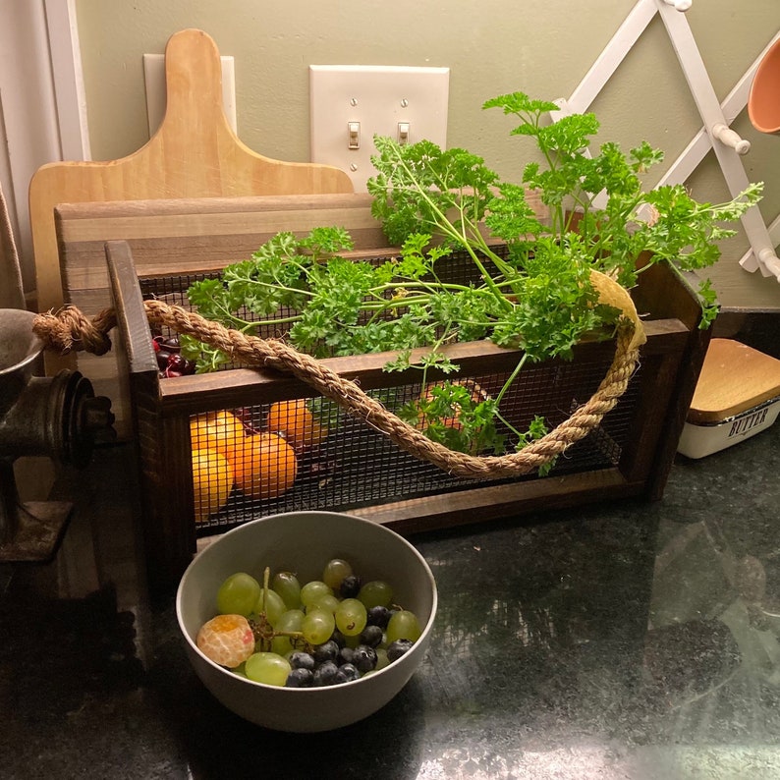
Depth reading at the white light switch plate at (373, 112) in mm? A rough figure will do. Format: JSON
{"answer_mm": 991}
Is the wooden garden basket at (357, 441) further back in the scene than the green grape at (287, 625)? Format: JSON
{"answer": true}
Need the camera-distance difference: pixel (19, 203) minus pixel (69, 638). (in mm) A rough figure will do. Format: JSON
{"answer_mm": 171}
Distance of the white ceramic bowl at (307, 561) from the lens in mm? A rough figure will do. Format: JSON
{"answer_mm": 765}
